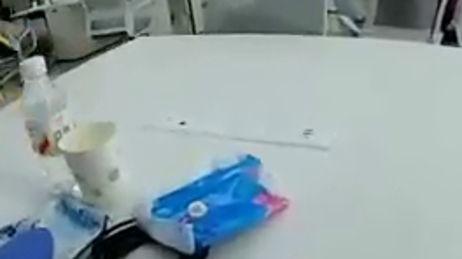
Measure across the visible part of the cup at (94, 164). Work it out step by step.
Physical span ≈ 5.5 cm
Endpoints: (71, 170), (117, 160)
Apparent span = √((117 - 71)² + (170 - 160)²) = 47 px
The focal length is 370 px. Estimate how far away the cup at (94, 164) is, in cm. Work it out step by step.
Distance from the camera = focal length × physical span / apparent span = 370 × 5.5 / 47 = 43.3 cm
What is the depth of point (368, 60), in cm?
77.1
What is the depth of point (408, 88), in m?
0.607
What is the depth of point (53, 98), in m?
0.423
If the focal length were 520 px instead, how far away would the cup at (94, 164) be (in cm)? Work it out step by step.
Distance from the camera = focal length × physical span / apparent span = 520 × 5.5 / 47 = 60.9 cm
